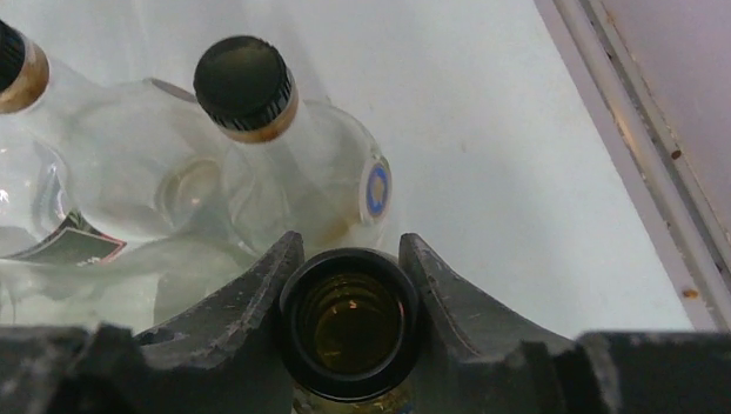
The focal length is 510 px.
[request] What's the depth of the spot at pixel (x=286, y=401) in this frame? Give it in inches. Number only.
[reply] 4.8
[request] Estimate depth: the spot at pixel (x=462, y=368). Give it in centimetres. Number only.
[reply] 6.5
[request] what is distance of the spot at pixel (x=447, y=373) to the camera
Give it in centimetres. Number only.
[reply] 7.6
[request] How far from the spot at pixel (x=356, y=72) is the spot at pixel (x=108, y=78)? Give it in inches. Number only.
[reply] 8.5
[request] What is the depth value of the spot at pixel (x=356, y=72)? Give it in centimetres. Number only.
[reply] 41.9
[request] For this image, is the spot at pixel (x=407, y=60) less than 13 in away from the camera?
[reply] no
